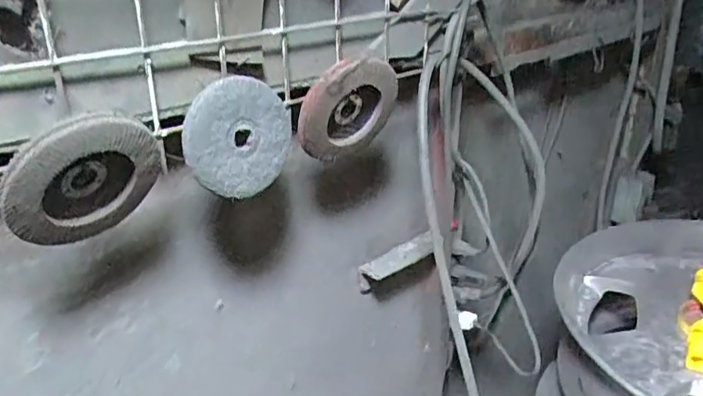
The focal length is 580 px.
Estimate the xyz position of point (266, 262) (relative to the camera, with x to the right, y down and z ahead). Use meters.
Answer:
(-0.083, 0.063, 0.567)

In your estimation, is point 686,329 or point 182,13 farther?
point 686,329

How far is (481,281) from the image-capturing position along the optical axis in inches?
28.60

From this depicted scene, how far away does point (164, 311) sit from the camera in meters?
0.50

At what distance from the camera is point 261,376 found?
2.022ft

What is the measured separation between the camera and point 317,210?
0.59 meters

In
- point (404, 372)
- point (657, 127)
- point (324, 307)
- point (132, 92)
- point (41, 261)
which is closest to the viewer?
point (132, 92)

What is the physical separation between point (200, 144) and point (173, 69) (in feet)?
0.18

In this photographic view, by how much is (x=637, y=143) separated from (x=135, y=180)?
99.8cm

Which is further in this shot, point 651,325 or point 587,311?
point 587,311

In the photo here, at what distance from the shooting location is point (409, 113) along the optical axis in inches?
22.62

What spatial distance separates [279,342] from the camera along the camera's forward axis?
0.62m

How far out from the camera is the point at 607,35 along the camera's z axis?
833mm

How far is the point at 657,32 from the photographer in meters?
0.95

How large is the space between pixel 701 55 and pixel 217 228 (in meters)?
1.34

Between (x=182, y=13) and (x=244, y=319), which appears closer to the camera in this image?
(x=182, y=13)

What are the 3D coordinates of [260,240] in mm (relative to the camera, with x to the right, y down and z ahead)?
(-86, 40, 551)

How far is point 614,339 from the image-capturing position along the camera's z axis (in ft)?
2.26

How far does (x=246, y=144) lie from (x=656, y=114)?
83.9cm

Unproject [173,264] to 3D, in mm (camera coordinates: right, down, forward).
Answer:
(-150, 56, 489)

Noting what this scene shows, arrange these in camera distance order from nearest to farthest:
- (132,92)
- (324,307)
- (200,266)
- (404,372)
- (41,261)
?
(132,92) → (41,261) → (200,266) → (324,307) → (404,372)

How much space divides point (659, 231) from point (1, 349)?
2.790ft

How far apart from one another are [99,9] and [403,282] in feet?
1.44
